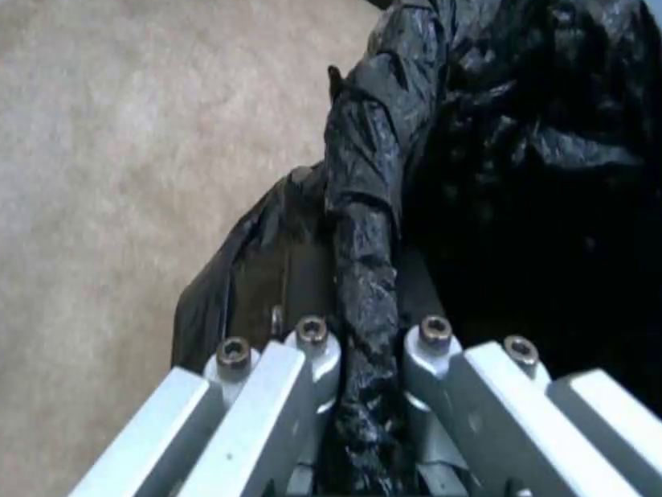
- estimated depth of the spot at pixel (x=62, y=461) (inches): 13.6
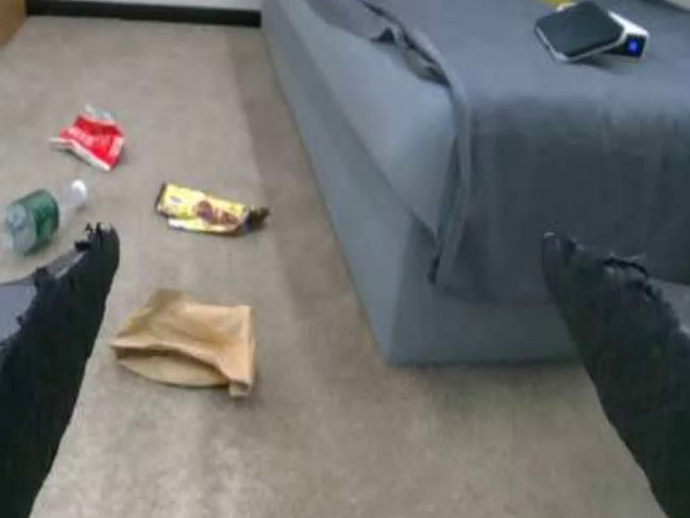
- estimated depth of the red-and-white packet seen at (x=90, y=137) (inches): 41.1
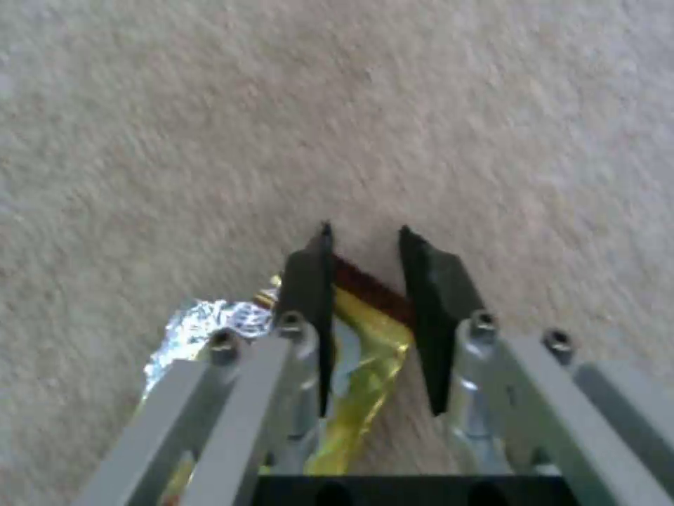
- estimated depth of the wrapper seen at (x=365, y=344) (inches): 4.8
